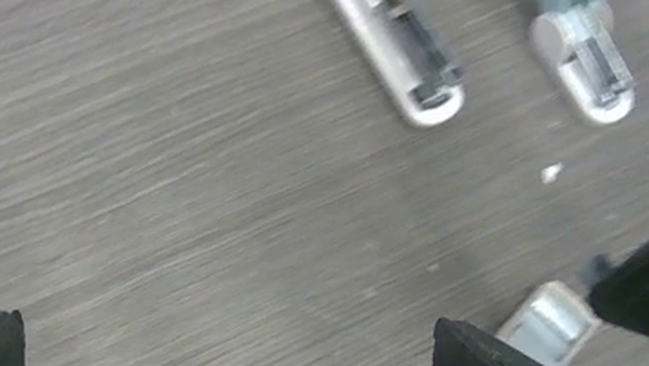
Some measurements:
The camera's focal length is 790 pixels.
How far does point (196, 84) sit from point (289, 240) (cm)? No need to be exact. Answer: ~9 cm
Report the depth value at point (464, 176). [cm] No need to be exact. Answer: ~40 cm
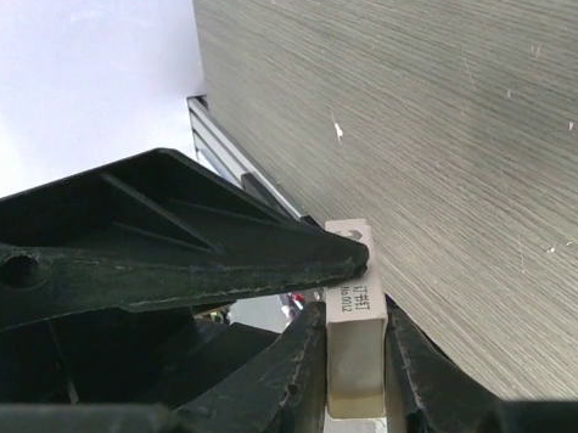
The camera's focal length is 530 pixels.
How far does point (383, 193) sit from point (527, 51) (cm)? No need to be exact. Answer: ~15 cm
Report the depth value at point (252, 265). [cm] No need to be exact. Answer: ~13 cm
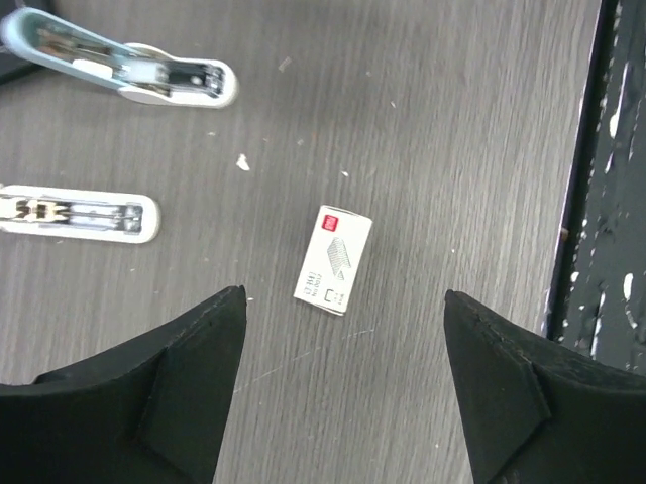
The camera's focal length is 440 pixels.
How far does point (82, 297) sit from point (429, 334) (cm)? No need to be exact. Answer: ~22 cm
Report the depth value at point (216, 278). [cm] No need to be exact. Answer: ~27 cm
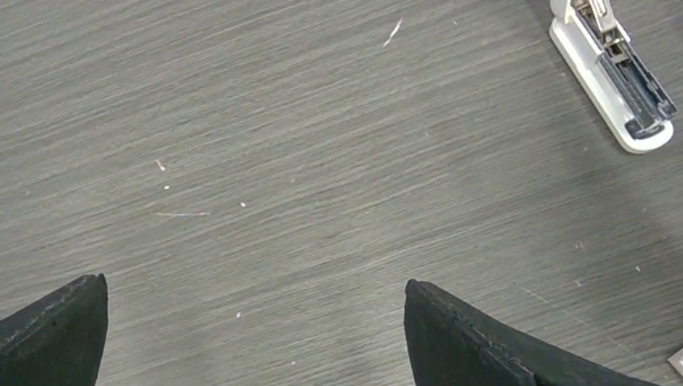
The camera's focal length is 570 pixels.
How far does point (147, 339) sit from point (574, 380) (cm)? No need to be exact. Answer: ~31 cm
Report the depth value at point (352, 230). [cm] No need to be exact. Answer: ~36 cm
